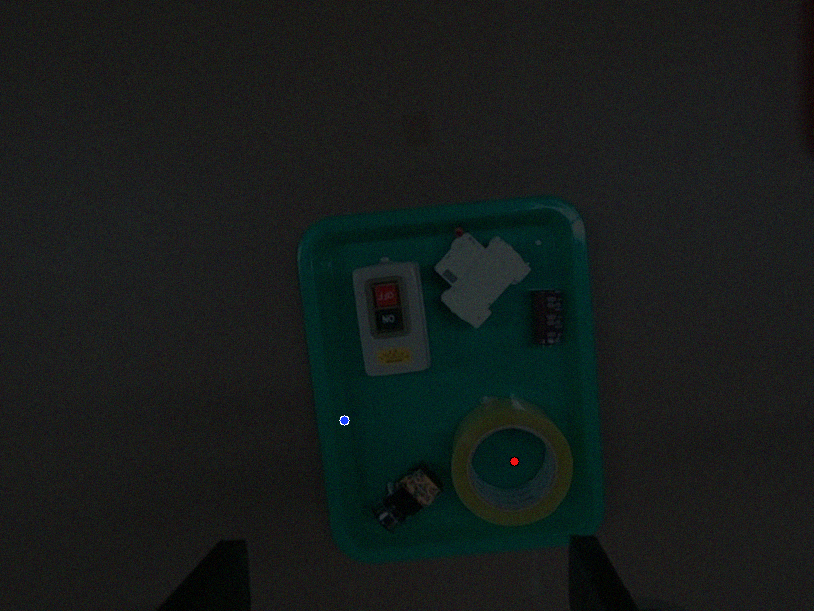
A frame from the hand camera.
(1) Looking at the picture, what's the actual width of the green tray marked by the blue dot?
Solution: 26.4 cm
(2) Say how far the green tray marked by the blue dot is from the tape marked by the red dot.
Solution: 17.3 cm
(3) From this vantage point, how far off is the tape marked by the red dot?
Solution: 54.1 cm
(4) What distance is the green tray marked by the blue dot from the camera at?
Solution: 52.4 cm
